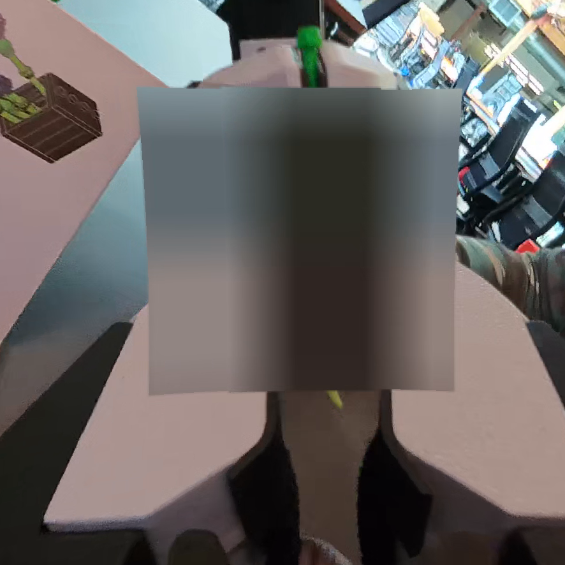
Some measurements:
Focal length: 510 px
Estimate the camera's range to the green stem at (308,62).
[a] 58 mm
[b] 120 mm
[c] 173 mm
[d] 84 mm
[b] 120 mm
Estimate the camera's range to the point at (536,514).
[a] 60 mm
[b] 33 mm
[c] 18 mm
[a] 60 mm
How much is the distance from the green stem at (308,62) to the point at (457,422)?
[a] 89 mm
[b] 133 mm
[a] 89 mm
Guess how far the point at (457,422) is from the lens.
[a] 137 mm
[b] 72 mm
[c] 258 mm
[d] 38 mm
[b] 72 mm
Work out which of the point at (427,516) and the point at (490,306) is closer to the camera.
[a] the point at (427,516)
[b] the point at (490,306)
[a] the point at (427,516)
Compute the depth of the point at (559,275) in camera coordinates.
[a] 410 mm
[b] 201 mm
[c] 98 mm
[a] 410 mm
